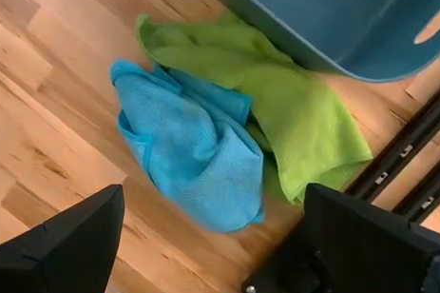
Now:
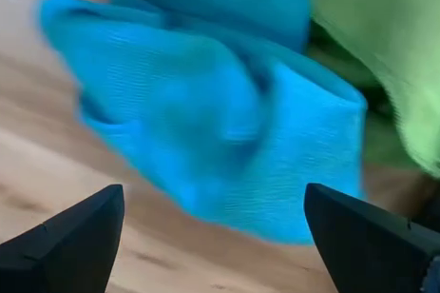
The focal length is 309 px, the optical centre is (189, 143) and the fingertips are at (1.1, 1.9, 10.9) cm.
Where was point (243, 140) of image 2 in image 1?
[202, 160]
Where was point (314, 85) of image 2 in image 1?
[243, 143]
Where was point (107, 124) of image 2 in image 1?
[132, 134]
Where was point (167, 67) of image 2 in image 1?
[174, 114]
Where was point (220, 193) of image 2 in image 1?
[183, 187]
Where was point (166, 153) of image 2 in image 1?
[159, 158]
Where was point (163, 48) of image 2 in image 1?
[175, 104]
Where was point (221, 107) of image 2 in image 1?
[196, 141]
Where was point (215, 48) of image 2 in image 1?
[201, 111]
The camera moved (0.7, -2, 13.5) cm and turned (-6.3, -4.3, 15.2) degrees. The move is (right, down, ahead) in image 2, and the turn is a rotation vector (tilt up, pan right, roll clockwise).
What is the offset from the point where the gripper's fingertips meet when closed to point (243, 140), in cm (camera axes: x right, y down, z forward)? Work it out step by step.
Match in image 1: (202, 160)
Lens distortion: small
Corrected for the turn = (202, 160) rotated by (6.3, 4.3, -15.2) degrees = (225, 119)
Shift in y = 119 - 140 = -21 px
Pixels from centre = 119 - 143 = -24 px
Depth = (focal length * move down - pixels from centre * move ahead) / shift = (309 * (-2) - (-24) * 13.5) / (-21) = (-618 - (-324)) / (-21) = -294 / (-21) = 14.0 cm
Right of the camera = (x - centre x) * depth / focal length = (243 - 189) * 14.0 / 309 = 2.4 cm
Down from the camera = (y - centre y) * depth / focal length = (140 - 143) * 14.0 / 309 = -0.1 cm
Offset = (right, down, depth) - fingertips = (2.4, -0.1, 14.0) - (1.1, 1.9, 10.9) = (1.3, -2.0, 3.1) cm
Between the fingers? no
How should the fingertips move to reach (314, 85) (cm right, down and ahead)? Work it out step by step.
Match in image 1: (243, 143)
Lens distortion: small
Corrected for the turn = (243, 143) rotated by (6.3, 4.3, -15.2) degrees = (261, 91)
Shift in x = 261 - 314 = -53 px
Pixels from centre = 261 - 189 = 72 px
Depth = (focal length * move right - pixels from centre * move ahead) / shift = (309 * 0.7 - 72 * 13.5) / (-53) = (216.3 - 972) / (-53) = -755.7 / (-53) = 14.3 cm
Right of the camera = (x - centre x) * depth / focal length = (314 - 189) * 14.3 / 309 = 5.8 cm
Down from the camera = (y - centre y) * depth / focal length = (85 - 143) * 14.3 / 309 = -2.7 cm
Offset = (right, down, depth) - fingertips = (5.8, -2.7, 14.3) - (1.1, 1.9, 10.9) = (4.7, -4.6, 3.4) cm
Between the fingers? no
